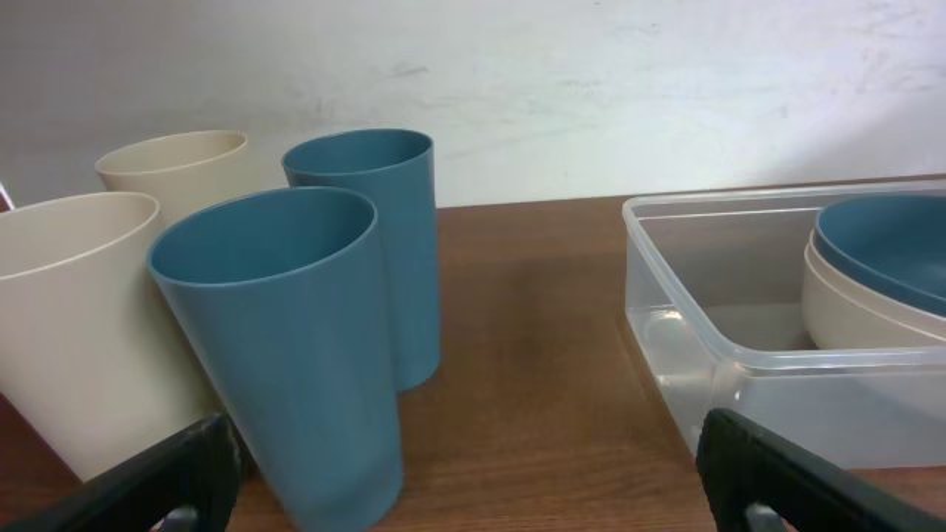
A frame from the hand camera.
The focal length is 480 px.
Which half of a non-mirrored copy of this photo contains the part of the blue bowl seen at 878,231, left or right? right
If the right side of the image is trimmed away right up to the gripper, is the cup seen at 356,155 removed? no
